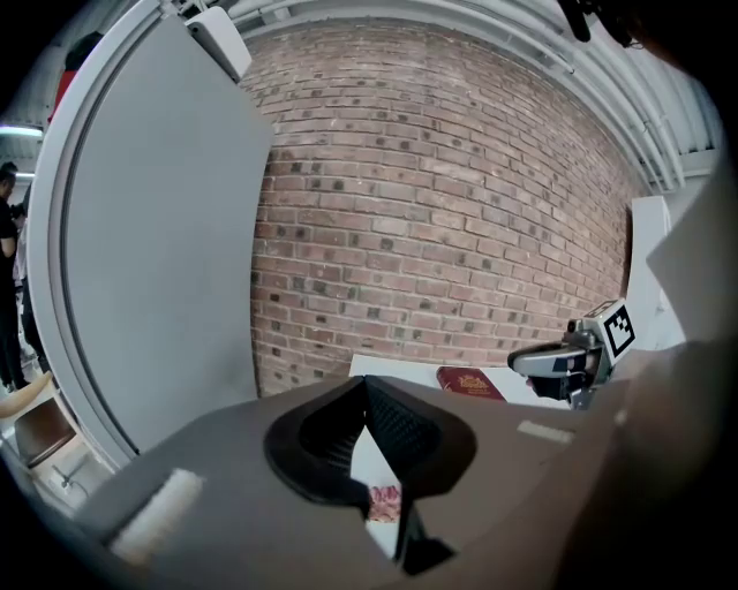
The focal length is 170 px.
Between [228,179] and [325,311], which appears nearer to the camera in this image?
[228,179]

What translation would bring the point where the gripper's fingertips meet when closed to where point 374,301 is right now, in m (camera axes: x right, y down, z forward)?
(0.021, -0.023, 0.484)

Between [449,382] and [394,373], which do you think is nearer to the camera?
[449,382]

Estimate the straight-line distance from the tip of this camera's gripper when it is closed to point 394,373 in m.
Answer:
0.50

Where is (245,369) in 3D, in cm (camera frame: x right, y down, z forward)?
(-45.0, 28.8, 54.2)

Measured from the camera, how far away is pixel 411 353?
0.63m

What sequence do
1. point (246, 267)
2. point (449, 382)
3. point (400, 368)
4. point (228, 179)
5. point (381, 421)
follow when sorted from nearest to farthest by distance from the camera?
point (381, 421), point (228, 179), point (449, 382), point (246, 267), point (400, 368)

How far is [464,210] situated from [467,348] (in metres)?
0.52

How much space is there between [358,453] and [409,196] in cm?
70.2

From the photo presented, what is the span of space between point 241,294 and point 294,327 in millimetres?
228

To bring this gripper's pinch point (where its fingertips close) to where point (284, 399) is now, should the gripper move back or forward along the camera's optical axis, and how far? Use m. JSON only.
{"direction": "back", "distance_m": 0.046}

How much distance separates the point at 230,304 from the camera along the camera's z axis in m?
0.45

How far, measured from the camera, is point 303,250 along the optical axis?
0.57m

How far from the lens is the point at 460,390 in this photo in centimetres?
42.1

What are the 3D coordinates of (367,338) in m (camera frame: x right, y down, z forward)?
(0.006, 0.167, 0.622)

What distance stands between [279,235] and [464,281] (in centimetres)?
67.4

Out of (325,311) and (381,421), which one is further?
(325,311)

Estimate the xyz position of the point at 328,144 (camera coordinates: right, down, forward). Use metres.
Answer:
(-0.132, -0.523, 0.496)

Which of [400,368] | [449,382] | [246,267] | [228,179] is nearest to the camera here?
[228,179]

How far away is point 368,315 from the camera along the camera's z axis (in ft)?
1.99

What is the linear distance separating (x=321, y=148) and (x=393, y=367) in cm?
82.5

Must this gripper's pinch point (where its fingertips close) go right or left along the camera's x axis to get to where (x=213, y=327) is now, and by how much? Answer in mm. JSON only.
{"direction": "left", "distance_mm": 425}

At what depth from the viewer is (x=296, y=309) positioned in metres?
0.61

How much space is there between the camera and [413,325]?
23.82 inches

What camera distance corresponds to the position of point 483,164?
47.9 centimetres

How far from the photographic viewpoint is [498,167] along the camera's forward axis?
0.48 metres

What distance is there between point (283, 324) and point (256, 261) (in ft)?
0.86
